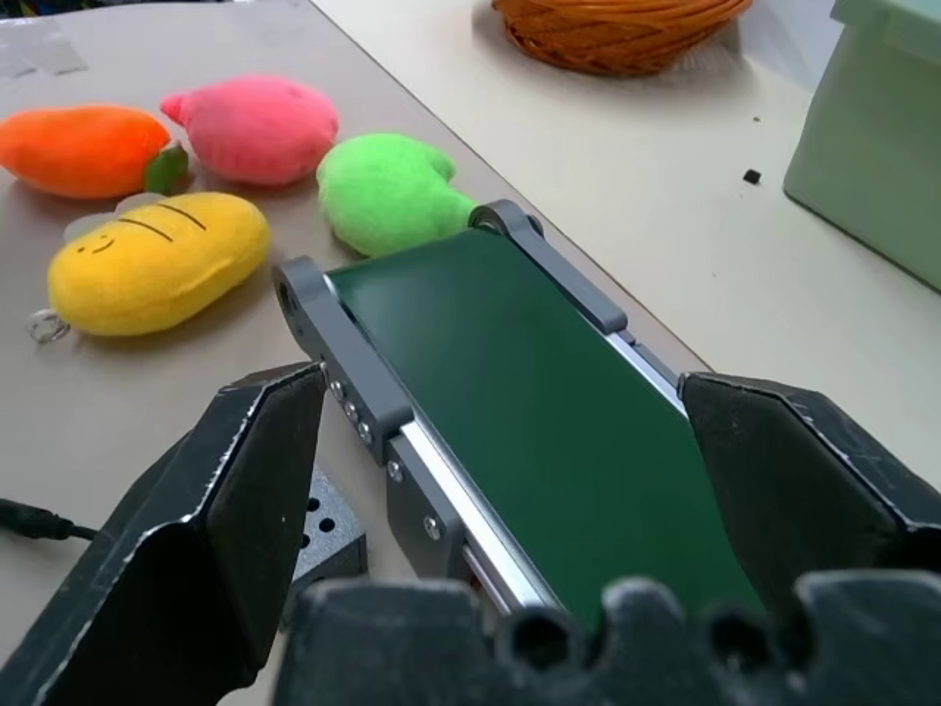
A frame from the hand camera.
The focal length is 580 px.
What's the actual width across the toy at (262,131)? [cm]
roughly 9.0 centimetres
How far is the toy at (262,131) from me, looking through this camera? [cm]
roughly 34.6 centimetres
